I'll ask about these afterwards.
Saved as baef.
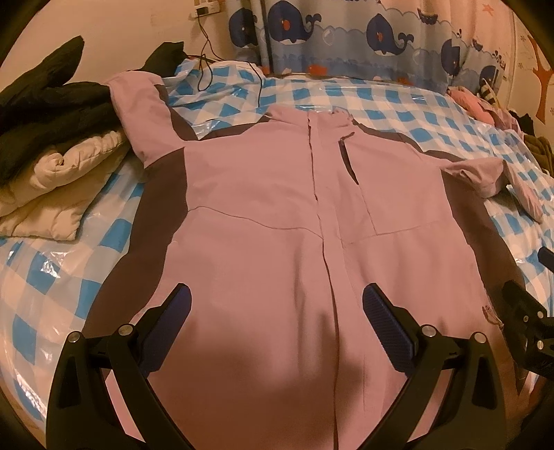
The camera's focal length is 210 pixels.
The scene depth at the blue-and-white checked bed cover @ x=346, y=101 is 55.5 centimeters.
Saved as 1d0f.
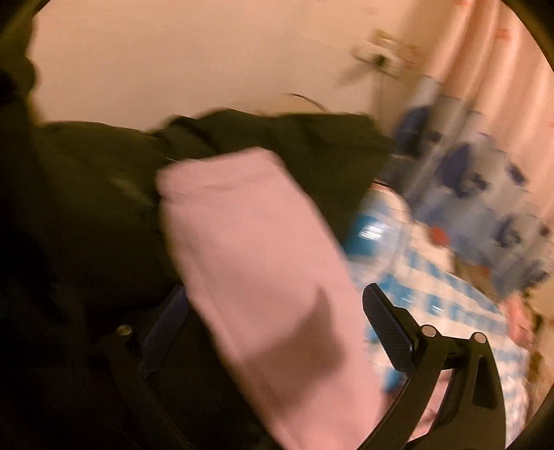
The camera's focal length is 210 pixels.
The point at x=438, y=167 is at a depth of 48.7 centimeters.
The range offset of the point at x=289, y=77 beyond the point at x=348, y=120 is 31.9 centimeters.
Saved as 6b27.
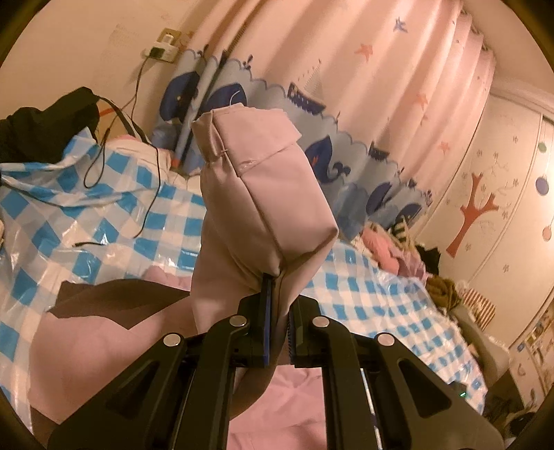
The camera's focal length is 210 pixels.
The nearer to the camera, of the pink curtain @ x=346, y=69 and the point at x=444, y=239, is the pink curtain @ x=346, y=69.
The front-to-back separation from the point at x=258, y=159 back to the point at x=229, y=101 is 56.7 centimeters.
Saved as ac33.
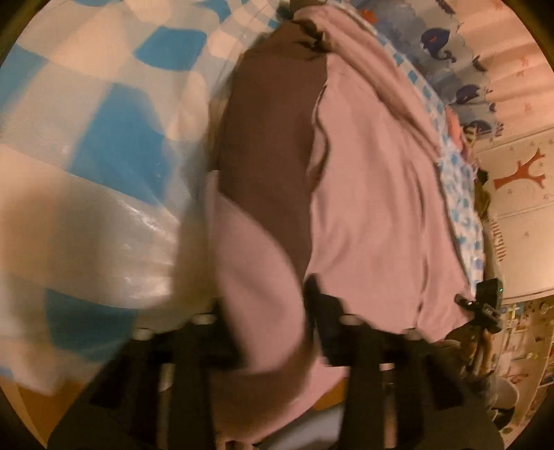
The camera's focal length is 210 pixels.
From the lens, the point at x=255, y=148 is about 10.8 centimeters away.
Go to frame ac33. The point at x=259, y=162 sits 10.5 centimeters from the camera.
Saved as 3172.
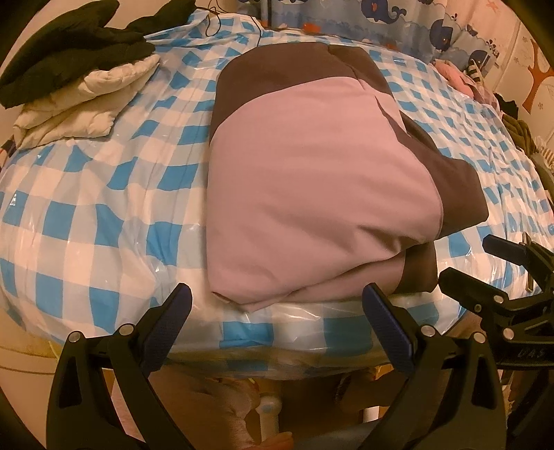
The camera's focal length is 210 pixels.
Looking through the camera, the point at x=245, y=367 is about 24.9 centimeters away.
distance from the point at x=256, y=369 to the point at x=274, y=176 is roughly 26.5 centimeters
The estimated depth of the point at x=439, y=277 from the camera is 11.0 centimeters.
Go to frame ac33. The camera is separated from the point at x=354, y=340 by 6.6 centimeters.
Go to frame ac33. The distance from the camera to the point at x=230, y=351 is 6.7 centimeters.
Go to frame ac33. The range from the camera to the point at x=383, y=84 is 25.0 centimeters.
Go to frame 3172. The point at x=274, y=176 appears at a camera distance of 15.3 centimeters.
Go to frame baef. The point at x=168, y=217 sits 24.2 centimeters from the camera.
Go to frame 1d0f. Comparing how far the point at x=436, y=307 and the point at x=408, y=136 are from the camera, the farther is the point at x=408, y=136.
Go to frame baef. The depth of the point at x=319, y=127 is 41.6 centimeters.
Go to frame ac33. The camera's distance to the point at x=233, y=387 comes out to 7.4 centimeters.
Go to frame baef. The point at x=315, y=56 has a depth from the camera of 70.6 centimeters.
